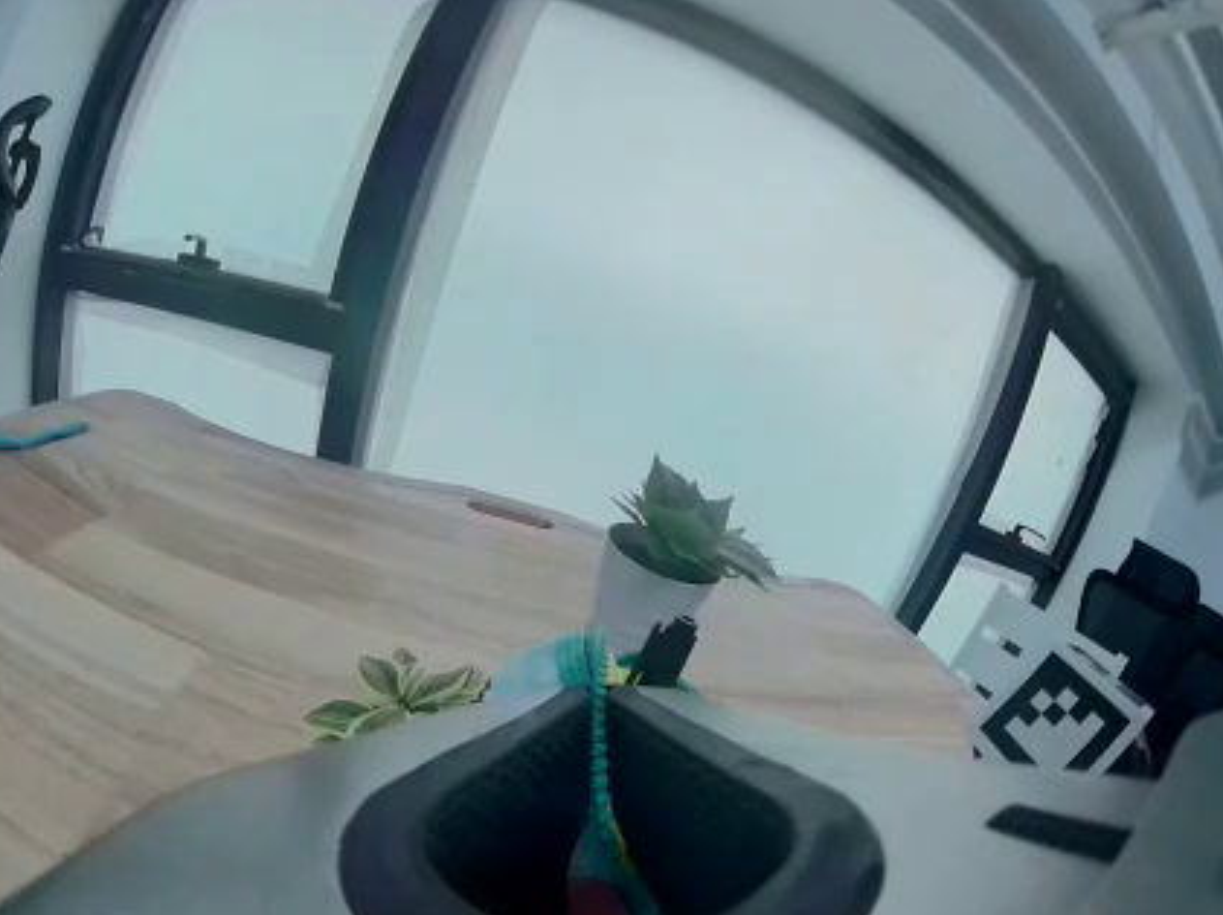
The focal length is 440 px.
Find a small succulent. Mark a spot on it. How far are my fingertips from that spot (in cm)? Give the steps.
Where the fingertips would meet: at (616, 681), depth ≈ 11.0 cm
Small succulent: at (678, 533), depth ≈ 35.4 cm
Forward = object depth - fingertip depth = 35.4 - 11.0 = 24.4 cm
Right of the fingertips ≈ 6.7 cm
Down from the fingertips ≈ -1.0 cm
Straight-line distance = √(forward² + right² + down²) = √(24.4² + 6.7² + (-1.0)²) = 25.3 cm
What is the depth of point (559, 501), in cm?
100.5
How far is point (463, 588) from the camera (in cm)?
39.9
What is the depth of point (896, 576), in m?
1.217
